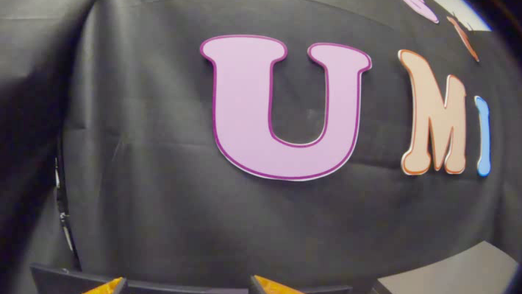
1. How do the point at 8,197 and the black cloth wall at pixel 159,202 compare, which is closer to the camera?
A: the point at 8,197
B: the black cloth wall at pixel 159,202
A
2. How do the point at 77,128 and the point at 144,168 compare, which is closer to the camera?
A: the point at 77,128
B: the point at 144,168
A
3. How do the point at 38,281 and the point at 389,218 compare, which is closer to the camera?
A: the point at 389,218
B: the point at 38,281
B
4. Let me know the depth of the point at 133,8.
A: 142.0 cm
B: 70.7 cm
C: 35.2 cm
C
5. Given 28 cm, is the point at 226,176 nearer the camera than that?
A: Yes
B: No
B
